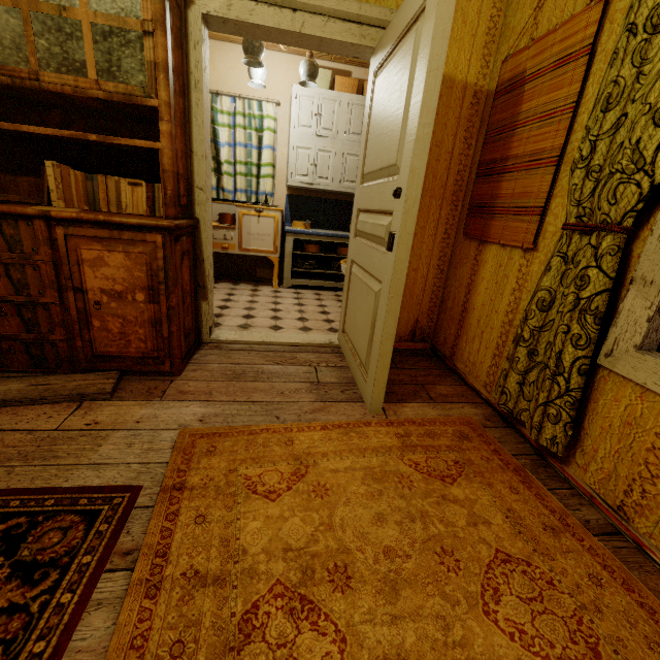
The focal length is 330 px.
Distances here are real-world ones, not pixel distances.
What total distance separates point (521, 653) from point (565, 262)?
58.4 inches

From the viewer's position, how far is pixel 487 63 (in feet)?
7.52

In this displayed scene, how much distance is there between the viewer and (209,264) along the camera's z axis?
2549mm

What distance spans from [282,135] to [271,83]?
0.61 metres

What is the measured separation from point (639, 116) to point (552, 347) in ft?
3.12

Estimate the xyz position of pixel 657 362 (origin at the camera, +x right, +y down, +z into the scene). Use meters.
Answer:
(1.23, 0.12, 1.24)

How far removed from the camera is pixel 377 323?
1.83 metres

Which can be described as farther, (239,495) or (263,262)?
(263,262)

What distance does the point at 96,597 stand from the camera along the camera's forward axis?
3.11ft

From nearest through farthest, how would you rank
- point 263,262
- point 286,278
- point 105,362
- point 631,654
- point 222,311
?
point 631,654
point 105,362
point 222,311
point 286,278
point 263,262

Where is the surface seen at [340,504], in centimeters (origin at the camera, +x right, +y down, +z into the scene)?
(4, 70, 131)

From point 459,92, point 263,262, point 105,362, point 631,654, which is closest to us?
point 631,654

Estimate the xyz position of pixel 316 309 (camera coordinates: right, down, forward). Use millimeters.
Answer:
(-162, -234, 3844)

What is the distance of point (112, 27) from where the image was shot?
5.27ft

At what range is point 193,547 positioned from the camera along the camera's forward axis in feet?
3.59

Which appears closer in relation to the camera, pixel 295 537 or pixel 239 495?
pixel 295 537

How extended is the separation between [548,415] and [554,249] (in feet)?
2.68

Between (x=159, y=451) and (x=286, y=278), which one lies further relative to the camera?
(x=286, y=278)

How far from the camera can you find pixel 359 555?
3.70 ft

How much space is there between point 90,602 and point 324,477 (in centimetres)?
83

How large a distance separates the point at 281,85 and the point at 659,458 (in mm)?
5178

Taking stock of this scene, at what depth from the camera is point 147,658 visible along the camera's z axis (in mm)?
824

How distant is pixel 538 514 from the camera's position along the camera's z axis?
1369 millimetres
